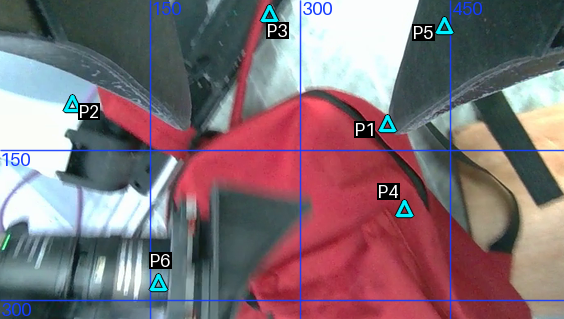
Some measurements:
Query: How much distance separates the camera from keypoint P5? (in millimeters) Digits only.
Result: 103
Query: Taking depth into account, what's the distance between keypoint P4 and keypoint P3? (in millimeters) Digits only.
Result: 263
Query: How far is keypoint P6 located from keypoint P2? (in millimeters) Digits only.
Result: 417
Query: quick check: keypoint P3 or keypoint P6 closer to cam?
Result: keypoint P6
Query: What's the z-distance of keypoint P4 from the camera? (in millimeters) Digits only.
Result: 317
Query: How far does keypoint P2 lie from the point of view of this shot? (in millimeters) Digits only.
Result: 527
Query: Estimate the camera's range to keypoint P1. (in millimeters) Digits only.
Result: 331
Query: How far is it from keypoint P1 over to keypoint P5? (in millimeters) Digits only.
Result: 233
